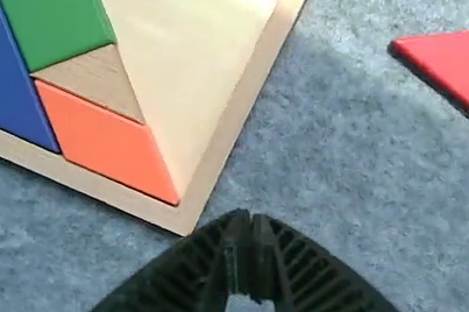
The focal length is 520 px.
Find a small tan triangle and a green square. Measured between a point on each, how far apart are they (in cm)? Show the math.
Small tan triangle: at (93, 76), depth: about 21.2 cm
Green square: at (57, 18), depth: about 20.6 cm
Difference across the image: about 2.5 cm
Depth difference = 21.2 - 20.6 = 0.6 cm
Distance = sqrt(difference across the image^2 + depth difference^2) = sqrt(2.5^2 + 0.6^2) = 2.6 cm
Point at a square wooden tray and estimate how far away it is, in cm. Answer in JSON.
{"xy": [205, 6], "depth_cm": 21.8}
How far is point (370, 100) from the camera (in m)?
0.229
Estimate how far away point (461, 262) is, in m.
0.237
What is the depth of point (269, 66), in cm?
21.7
